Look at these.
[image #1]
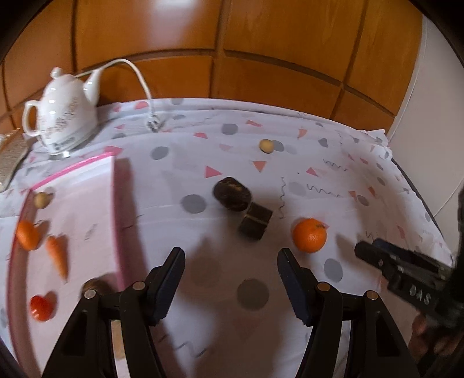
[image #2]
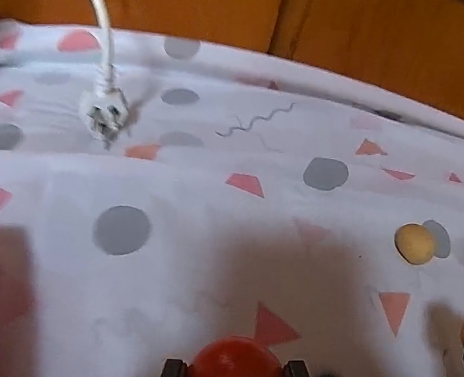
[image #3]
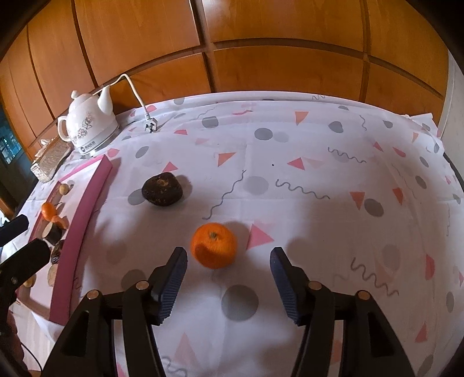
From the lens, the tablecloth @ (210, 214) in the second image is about 22.9 centimetres away.
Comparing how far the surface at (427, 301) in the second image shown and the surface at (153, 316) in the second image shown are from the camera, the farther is the surface at (427, 301) in the second image shown.
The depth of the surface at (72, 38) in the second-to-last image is 31.7 centimetres.
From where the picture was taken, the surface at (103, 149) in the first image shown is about 23.8 centimetres away.
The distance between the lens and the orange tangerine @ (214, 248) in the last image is 13.3 centimetres.
